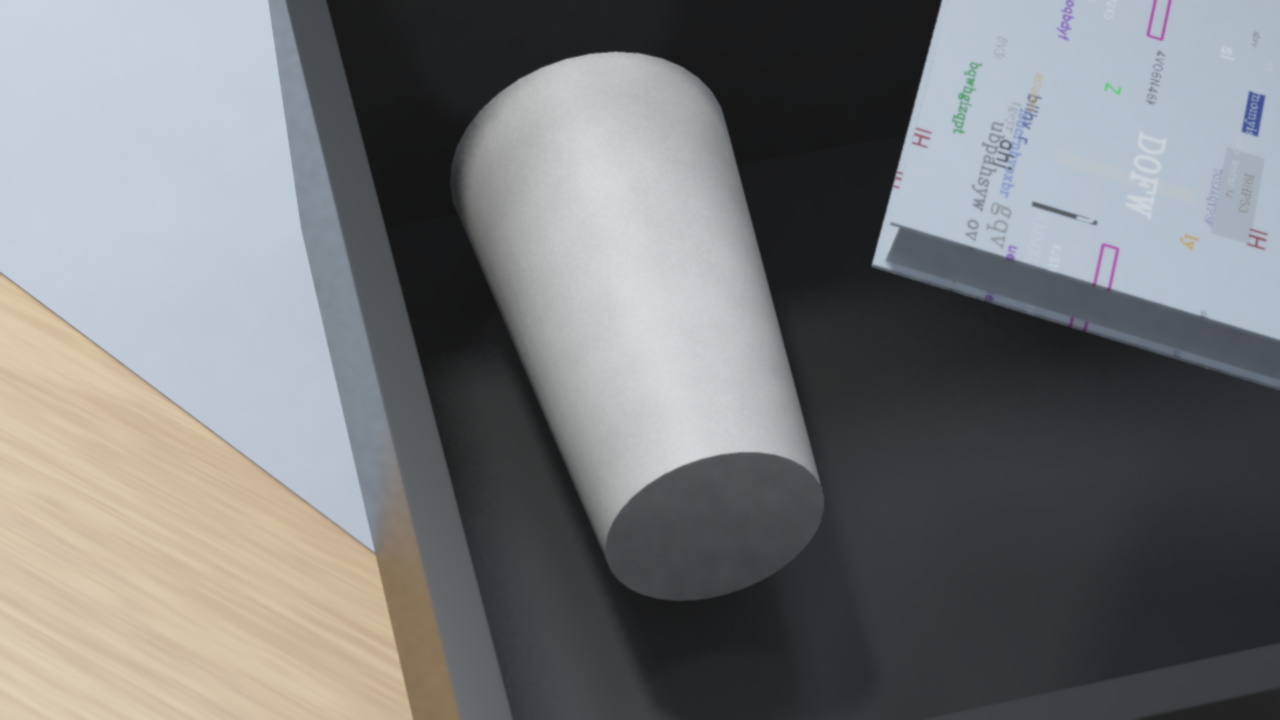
How far away from the viewer does the cup @ (643, 318) sit?
A) 40 in B) 11 in C) 21 in D) 6 in
=> C
Give the depth of pixel (641, 320) relative to the camera.
A) 11 in B) 21 in C) 15 in
=> B
I want to know how far pixel (499, 37) is from the camera.
A) 23 in B) 38 in
=> A
pixel (395, 151) further than 43 in from cam
A) No B) Yes
=> A
Report the depth value at pixel (425, 257).
A) 25 in B) 12 in
=> A
From this vantage point, how far off is pixel (739, 263)?
A) 5 in B) 11 in C) 3 in D) 22 in
=> D
Pixel (624, 15) — depth?
A) 39 in B) 24 in C) 9 in D) 14 in
=> B
Is pixel (512, 660) more than 10 in from where the picture was taken?
A) No B) Yes
=> B
